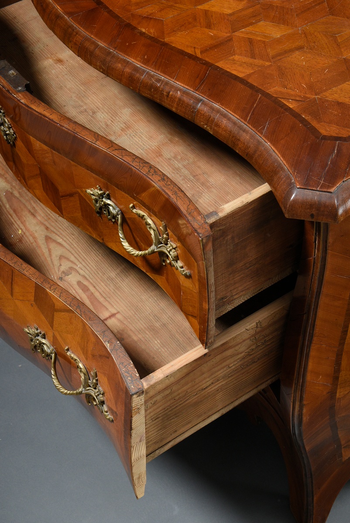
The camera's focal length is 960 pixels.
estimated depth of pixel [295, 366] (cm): 121.5
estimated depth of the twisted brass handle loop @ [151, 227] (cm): 107.1
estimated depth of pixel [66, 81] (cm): 135.9
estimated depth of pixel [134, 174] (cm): 105.0
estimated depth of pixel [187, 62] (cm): 111.2
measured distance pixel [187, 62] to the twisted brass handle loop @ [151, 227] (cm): 20.1
